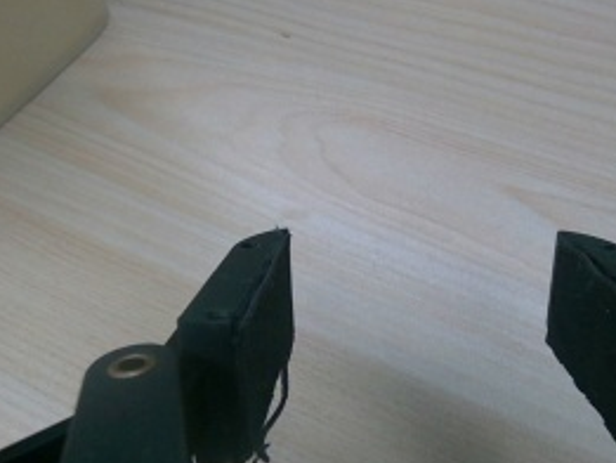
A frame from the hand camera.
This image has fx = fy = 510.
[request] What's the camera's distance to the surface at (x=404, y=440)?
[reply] 0.128 metres
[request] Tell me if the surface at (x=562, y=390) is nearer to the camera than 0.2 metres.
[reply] yes
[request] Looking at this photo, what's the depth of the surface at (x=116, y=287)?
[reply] 0.164 metres
